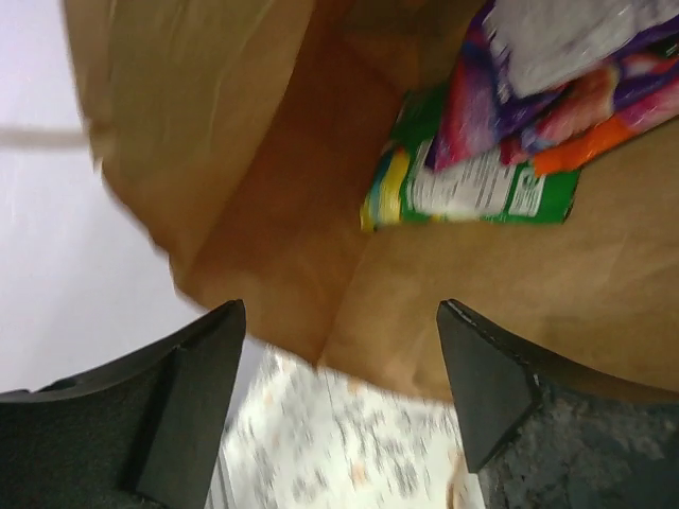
Quick check: is the green packet at (477, 190) to the left of the end effector? Reply YES or NO. NO.
Does the paper bag at (250, 196) appear to the left or to the right of the green packet at (477, 190) in the frame? left
